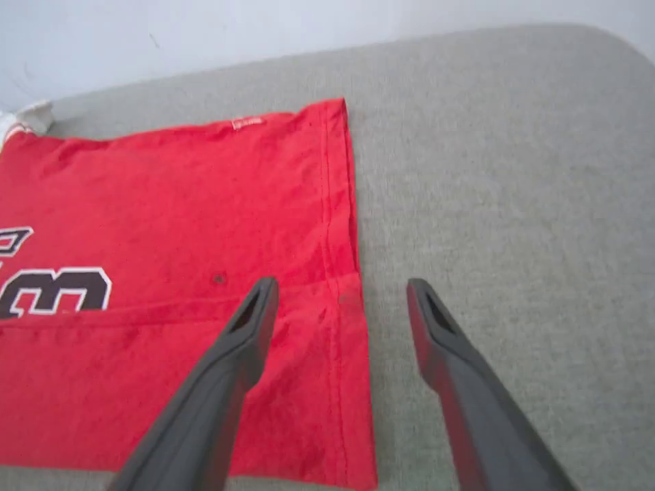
Prompt: Is the cushion @ <556, 204> more distant from the camera than 8cm? Answer yes or no.
Response: yes

Prompt: What's the depth to the spot at pixel <364, 104>?
Response: approx. 27.1cm

Prompt: the depth at the spot at pixel <616, 343>?
Response: approx. 14.7cm

Prompt: i need the depth for the spot at pixel <651, 157>
Response: approx. 20.4cm

Prompt: What's the camera's distance to the spot at pixel <70, 216>?
Response: approx. 24.0cm

Prompt: Tell me the distance between the camera and the spot at pixel <258, 37>.
Response: approx. 47.5cm

Prompt: What's the camera-distance offset of the spot at pixel <537, 22> beyond the spot at pixel <555, 153>?
Response: approx. 22.3cm

